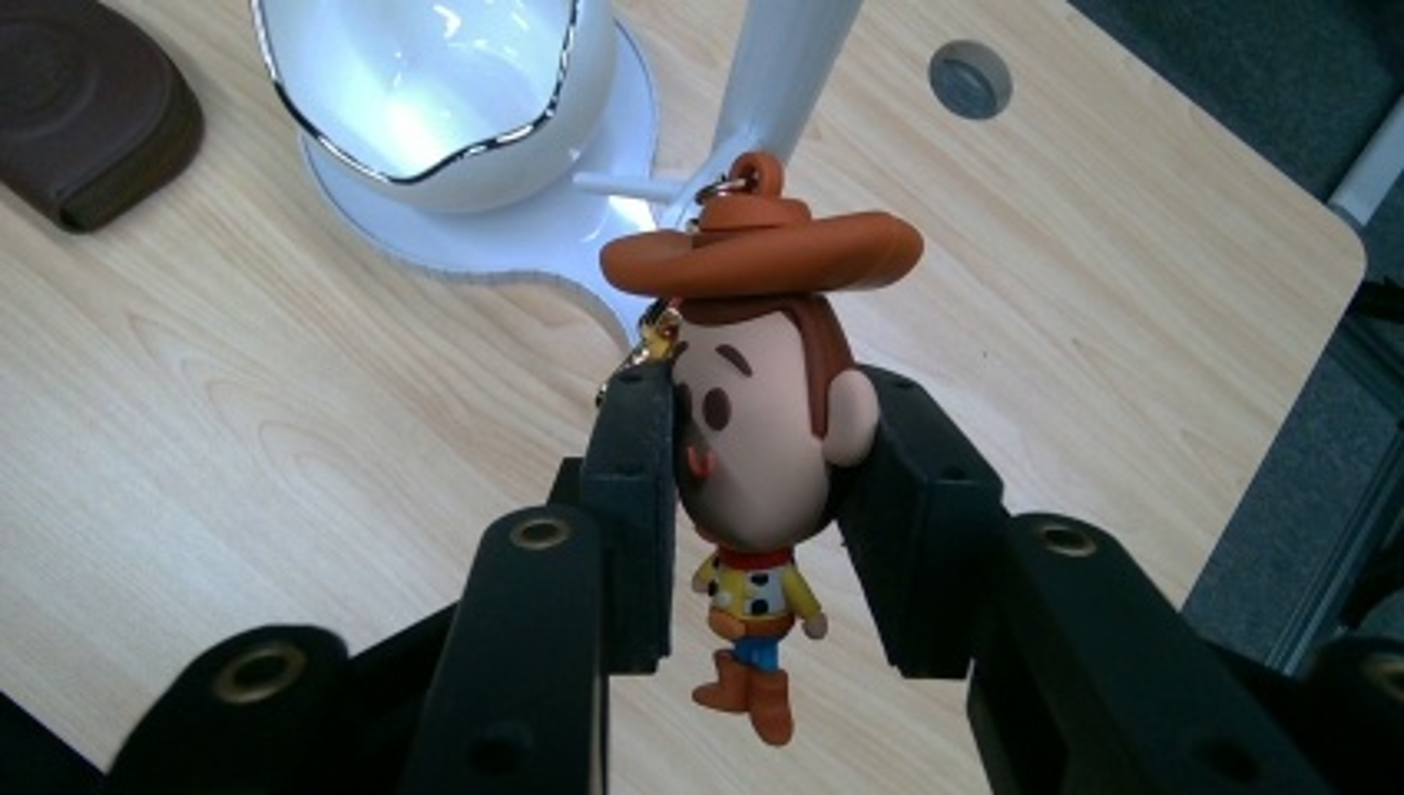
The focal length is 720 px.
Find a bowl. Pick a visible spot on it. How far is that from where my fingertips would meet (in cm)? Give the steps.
Where the fingertips would meet: at (757, 439), depth ~ 11.2 cm
Bowl: at (445, 91), depth ~ 32.3 cm
Ahead = object depth - fingertip depth = 32.3 - 11.2 = 21.1 cm
Right of the fingertips ~ -12.4 cm
Down from the fingertips ~ -14.5 cm
Total distance = sqrt(ahead**2 + right**2 + down**2) = sqrt(21.1**2 + (-12.4)**2 + (-14.5)**2) = 28.4 cm
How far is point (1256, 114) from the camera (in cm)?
123.9
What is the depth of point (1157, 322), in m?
0.390
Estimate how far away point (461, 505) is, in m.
0.322
